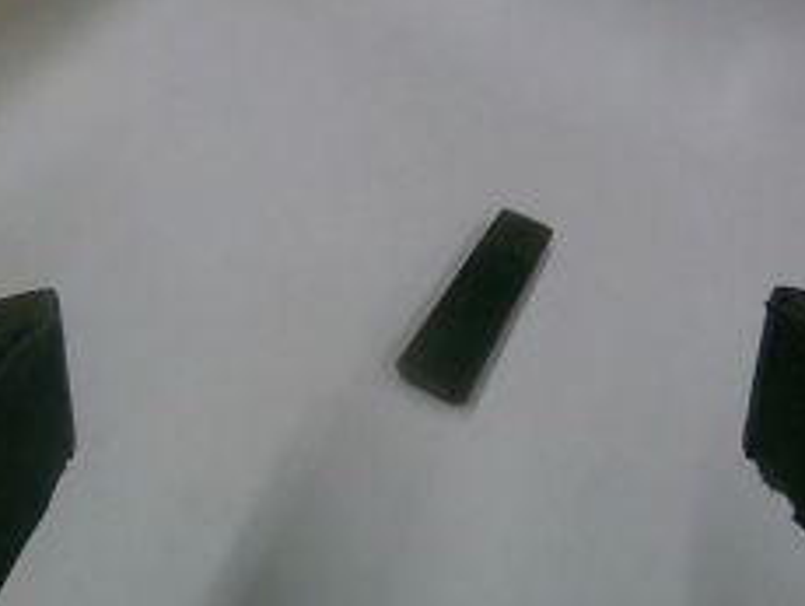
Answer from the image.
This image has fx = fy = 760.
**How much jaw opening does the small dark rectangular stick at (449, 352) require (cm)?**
1.7 cm

